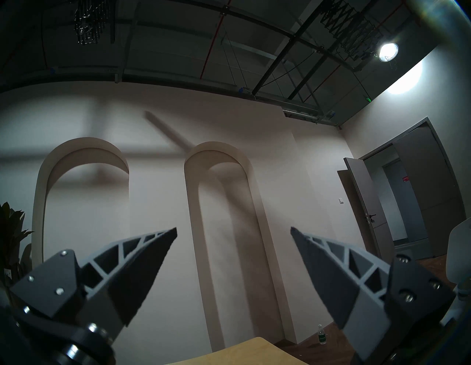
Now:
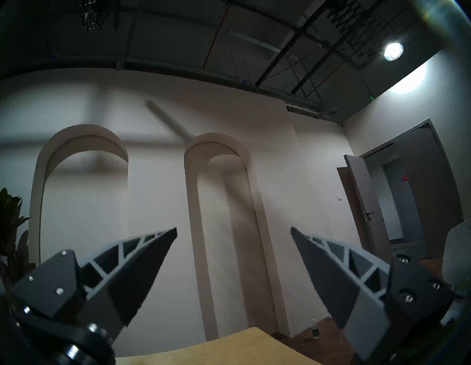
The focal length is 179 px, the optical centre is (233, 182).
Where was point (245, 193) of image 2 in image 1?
[247, 200]
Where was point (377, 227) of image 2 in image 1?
[380, 229]
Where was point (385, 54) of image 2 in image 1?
[380, 56]
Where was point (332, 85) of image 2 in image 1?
[328, 88]
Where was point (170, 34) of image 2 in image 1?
[167, 45]
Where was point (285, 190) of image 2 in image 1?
[286, 196]
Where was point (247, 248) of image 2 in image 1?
[250, 256]
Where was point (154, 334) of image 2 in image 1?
[160, 345]
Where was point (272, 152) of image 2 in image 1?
[271, 158]
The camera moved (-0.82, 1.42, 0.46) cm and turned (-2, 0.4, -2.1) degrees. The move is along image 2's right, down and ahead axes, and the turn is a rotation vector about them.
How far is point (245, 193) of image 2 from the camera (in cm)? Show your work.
In image 1: (247, 200)
Lens distortion: small
With the camera's turn undone = (247, 200) rotated by (2, -0.4, 2.1) degrees = (245, 194)
Shift in y = 194 - 193 = 1 px, too small to triangulate
Depth by eye ~ 210.8 cm
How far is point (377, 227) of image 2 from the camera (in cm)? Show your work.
In image 1: (380, 229)
Lens distortion: too large to triangulate
Depth by eye ~ 271.3 cm
